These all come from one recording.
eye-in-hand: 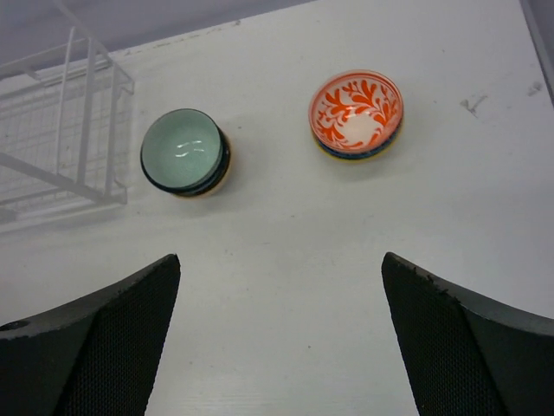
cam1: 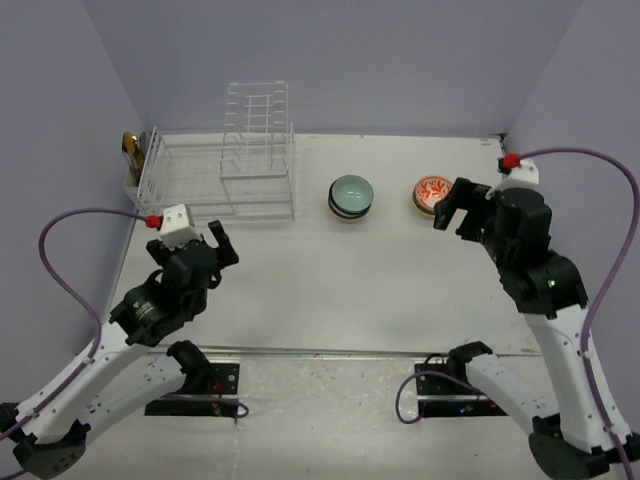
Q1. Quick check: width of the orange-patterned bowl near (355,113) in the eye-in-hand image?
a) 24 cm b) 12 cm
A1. b) 12 cm

